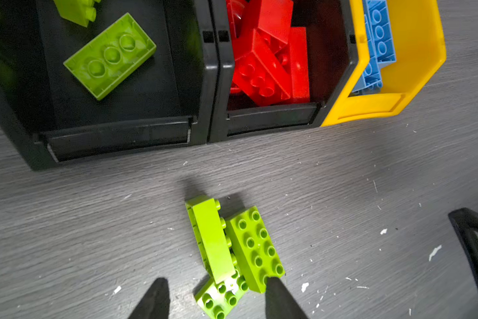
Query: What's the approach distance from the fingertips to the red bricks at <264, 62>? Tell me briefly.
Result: Approx. 11.9 centimetres.
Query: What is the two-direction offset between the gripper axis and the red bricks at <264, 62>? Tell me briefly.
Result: You'd go 3.9 centimetres right and 7.8 centimetres up.
